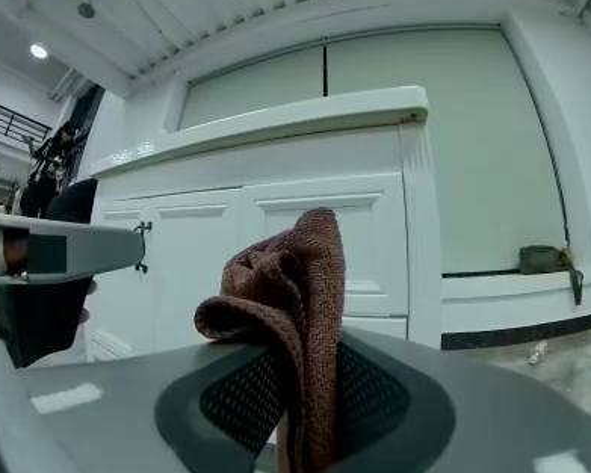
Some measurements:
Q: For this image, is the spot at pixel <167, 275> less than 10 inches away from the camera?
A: No
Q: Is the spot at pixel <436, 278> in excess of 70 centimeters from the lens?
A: No
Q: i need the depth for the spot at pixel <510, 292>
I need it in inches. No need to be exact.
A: Around 37 inches
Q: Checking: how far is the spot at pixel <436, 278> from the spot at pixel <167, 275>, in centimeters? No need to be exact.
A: Around 54 centimeters
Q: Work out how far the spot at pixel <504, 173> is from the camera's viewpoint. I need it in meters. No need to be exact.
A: Around 1.13 meters
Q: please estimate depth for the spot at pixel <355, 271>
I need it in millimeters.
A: Around 349 millimeters
